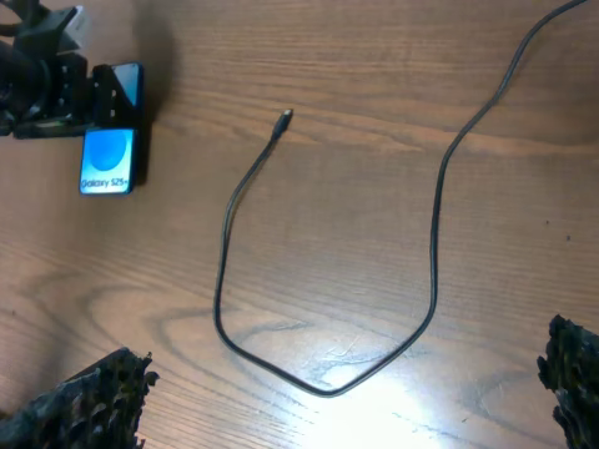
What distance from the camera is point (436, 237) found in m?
0.357

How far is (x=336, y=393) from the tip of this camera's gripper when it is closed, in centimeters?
30.6

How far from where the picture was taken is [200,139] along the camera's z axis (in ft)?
1.537

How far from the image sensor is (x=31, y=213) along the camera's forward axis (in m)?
0.557

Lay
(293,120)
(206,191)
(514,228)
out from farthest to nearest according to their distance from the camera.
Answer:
1. (206,191)
2. (293,120)
3. (514,228)

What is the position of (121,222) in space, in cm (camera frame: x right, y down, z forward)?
(-21.0, -0.2, 49.7)

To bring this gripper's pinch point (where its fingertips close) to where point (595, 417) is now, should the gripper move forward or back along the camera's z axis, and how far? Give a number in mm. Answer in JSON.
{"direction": "back", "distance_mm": 17}

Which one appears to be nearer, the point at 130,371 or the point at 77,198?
the point at 130,371

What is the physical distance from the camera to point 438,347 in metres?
0.346

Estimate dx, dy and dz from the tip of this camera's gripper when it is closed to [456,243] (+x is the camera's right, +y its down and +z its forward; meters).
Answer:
(0.133, -0.017, 0.256)

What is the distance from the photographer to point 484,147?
351 millimetres

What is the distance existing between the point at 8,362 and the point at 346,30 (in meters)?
0.577

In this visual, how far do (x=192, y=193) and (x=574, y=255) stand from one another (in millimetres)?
379

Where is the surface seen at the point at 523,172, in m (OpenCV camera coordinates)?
(0.194, -0.045, 0.336)

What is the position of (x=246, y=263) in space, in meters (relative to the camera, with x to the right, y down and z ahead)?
(-0.054, 0.041, 0.427)

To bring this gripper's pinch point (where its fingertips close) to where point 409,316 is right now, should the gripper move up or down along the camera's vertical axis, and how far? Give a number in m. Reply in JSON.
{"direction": "down", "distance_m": 0.048}

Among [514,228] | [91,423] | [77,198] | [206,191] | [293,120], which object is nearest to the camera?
[91,423]

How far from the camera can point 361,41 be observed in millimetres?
409

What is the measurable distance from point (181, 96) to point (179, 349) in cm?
28.9

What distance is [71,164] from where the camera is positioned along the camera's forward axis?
1.772ft

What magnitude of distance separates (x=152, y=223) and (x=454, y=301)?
339mm

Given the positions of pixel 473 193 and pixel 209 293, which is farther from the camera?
pixel 209 293

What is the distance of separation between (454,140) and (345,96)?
119 mm

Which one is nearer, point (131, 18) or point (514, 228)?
point (514, 228)

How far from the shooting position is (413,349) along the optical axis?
35.4 centimetres

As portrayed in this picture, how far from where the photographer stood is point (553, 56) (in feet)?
1.108

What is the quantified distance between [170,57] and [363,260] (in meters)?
0.342
